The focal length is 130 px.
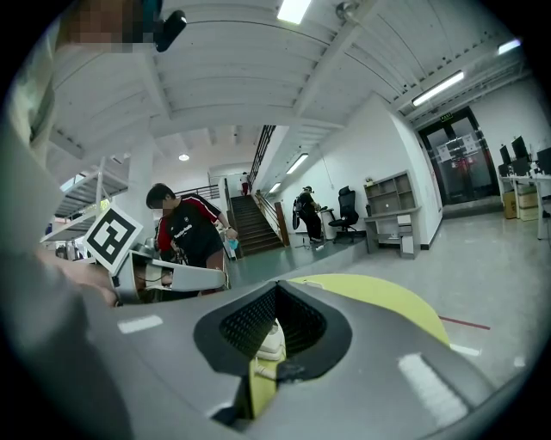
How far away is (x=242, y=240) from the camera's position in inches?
148.43

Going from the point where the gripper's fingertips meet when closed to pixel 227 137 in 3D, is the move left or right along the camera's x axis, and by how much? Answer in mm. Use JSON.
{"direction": "left", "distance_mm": 2449}

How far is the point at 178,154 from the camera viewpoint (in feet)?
17.88

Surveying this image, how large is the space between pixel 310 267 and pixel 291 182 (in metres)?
3.83

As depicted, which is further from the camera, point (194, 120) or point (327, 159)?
point (327, 159)

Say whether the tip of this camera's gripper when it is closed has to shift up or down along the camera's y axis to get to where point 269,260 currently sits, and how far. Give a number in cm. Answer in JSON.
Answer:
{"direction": "down", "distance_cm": 80.5}

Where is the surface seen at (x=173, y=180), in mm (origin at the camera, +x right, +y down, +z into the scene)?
(-5703, -2086, 5930)

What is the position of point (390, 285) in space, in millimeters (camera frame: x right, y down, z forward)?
(356, 214, 302)

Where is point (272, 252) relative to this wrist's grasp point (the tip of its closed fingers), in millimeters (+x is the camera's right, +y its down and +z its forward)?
(-99, 802, 3034)

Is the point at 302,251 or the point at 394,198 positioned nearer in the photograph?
the point at 394,198

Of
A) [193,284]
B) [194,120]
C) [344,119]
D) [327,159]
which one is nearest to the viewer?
[193,284]

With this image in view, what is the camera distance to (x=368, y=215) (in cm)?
200.4

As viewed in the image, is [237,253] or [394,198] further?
[237,253]

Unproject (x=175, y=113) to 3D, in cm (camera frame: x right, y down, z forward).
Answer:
(-147.8, -152.8, 128.6)

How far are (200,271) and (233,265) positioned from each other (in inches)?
113.03

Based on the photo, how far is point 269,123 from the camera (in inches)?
73.99

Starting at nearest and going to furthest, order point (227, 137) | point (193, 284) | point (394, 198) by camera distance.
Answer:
point (193, 284)
point (394, 198)
point (227, 137)

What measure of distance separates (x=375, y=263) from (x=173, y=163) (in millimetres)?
9145

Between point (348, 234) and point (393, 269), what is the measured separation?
4.479 ft

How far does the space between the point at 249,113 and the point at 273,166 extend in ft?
6.90

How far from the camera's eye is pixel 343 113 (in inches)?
80.46

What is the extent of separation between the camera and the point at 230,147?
6.62m

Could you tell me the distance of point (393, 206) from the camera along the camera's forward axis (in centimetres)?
178.1

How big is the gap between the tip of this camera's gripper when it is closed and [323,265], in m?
2.04

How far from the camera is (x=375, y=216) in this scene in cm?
193.9

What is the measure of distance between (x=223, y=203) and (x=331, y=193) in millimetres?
2945

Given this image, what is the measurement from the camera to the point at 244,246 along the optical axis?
3.56 meters
